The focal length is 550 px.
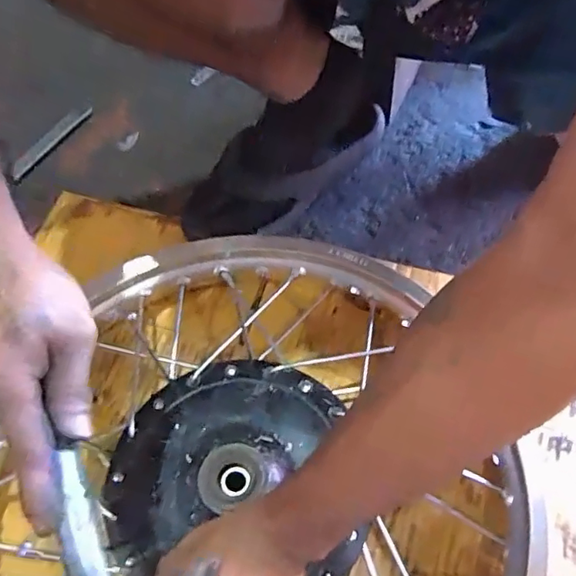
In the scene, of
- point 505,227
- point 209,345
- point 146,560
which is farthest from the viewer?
point 505,227

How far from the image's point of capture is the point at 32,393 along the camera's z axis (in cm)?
27.5

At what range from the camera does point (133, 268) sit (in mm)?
509

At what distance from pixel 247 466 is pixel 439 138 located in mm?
463

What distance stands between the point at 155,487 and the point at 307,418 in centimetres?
12.3

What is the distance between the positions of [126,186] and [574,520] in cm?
56.8

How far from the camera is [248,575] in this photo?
0.30 m

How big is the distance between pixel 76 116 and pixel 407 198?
0.41m

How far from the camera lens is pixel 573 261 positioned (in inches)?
8.31

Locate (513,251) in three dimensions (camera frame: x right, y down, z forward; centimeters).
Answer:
(9.6, -1.4, 23.3)

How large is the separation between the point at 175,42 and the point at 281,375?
0.777ft

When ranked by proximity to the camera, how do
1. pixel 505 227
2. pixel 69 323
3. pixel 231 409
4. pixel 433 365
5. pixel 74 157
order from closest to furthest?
1. pixel 433 365
2. pixel 69 323
3. pixel 231 409
4. pixel 505 227
5. pixel 74 157

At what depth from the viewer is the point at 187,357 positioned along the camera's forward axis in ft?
1.70

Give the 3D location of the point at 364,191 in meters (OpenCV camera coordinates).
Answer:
(0.086, -0.105, 0.629)

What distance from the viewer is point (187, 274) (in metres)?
0.52

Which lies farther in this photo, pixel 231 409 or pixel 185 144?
pixel 185 144

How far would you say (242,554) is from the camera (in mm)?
301

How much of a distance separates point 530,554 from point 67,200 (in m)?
0.56

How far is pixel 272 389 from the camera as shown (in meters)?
0.42

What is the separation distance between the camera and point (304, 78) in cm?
48.5

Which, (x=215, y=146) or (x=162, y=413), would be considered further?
(x=215, y=146)

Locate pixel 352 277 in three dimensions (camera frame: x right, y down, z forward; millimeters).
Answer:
(60, -7, 506)

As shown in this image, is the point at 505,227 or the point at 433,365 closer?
the point at 433,365
